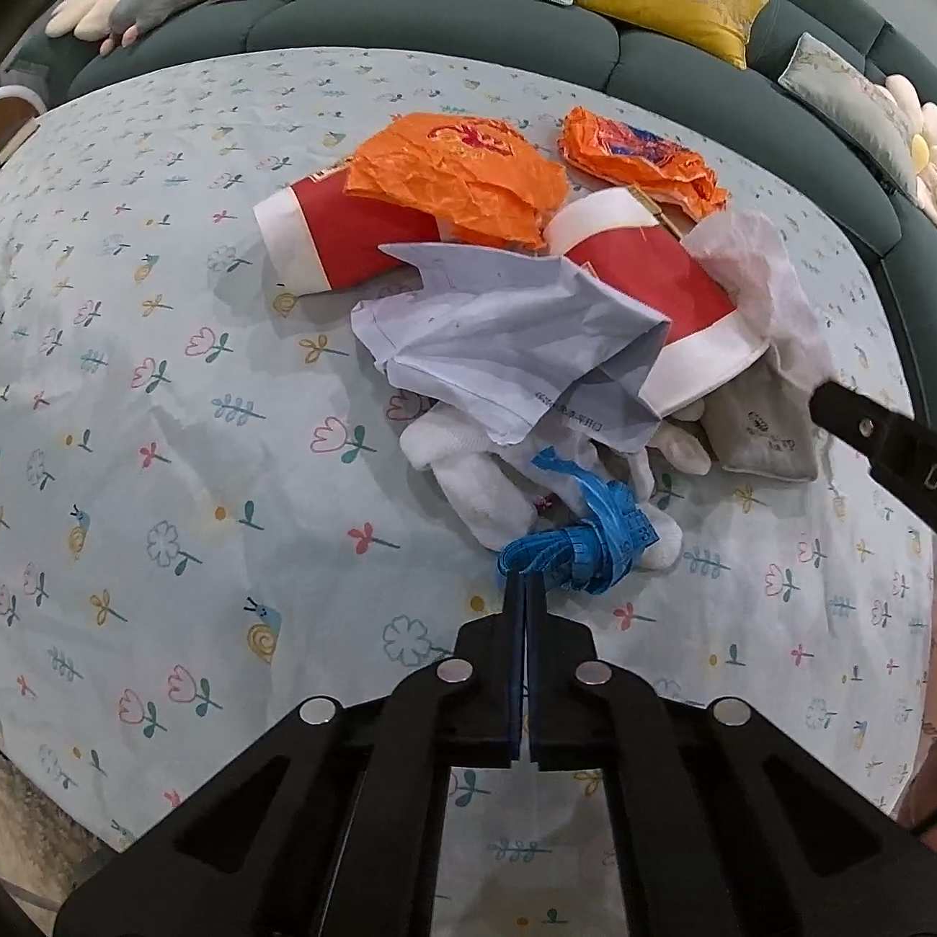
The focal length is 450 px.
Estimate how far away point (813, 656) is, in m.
0.165
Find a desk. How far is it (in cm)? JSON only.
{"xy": [164, 433], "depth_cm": 12.8}
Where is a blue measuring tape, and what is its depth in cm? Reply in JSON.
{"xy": [582, 552], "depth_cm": 13.0}
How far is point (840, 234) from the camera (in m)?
0.317
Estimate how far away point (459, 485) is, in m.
0.137
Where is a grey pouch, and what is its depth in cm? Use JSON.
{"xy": [762, 440], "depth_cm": 17.8}
